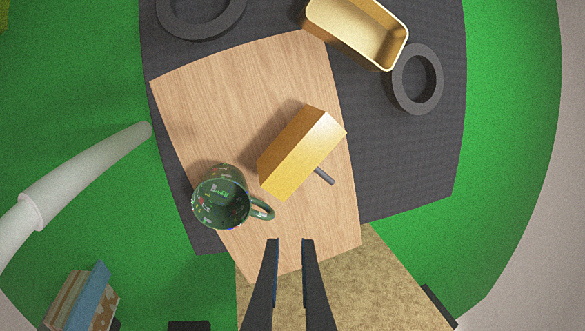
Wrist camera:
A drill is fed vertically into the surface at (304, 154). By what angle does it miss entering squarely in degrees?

0

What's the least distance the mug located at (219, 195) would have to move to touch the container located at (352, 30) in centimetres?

20.2

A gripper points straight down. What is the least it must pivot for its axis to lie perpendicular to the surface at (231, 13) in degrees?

0

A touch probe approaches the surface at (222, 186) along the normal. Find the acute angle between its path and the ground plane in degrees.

90

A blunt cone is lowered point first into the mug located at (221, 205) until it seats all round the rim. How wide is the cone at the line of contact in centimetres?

7.0

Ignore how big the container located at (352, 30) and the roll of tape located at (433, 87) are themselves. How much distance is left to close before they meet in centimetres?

0.7

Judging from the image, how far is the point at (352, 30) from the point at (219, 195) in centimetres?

29.8

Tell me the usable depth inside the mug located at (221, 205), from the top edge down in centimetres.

5.1

